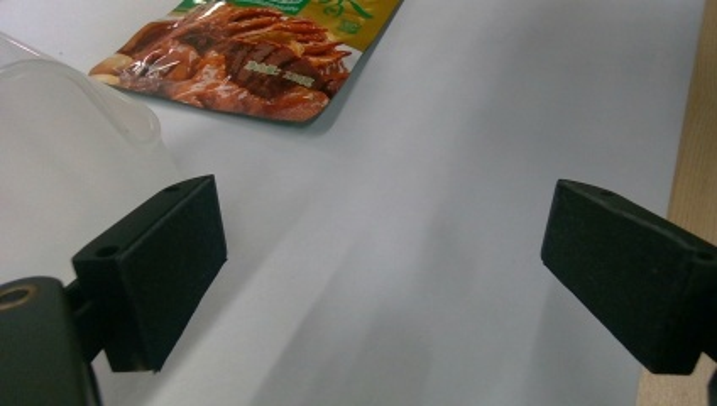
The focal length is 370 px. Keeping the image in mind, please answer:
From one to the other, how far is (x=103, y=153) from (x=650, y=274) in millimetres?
214

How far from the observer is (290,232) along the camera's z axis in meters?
0.163

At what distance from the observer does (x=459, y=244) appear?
15.6 cm

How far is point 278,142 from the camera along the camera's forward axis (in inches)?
7.72

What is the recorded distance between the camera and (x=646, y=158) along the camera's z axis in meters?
0.181

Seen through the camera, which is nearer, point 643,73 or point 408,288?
point 408,288

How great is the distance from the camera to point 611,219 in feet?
0.256

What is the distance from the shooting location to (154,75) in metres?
0.227

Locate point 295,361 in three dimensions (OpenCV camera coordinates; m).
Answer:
(-0.023, 0.056, 0.130)

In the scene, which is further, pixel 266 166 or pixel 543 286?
pixel 266 166

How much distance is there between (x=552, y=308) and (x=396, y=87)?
147mm

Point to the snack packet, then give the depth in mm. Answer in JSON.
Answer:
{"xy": [246, 58], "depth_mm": 225}

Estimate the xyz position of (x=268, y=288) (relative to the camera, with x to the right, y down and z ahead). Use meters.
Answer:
(-0.036, 0.034, 0.147)

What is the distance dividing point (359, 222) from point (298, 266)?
0.033 meters

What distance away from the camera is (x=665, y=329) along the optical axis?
0.223 feet

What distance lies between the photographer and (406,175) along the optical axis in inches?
7.09

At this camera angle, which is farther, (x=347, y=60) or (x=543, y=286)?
(x=347, y=60)

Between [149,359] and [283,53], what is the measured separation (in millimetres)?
201
